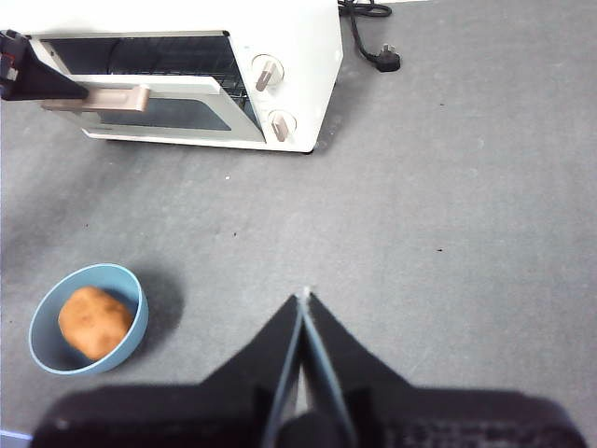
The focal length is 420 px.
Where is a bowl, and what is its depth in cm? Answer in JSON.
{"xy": [131, 294], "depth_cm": 47.5}
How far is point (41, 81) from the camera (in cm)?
45.3
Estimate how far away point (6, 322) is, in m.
0.51
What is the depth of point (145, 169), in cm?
62.2
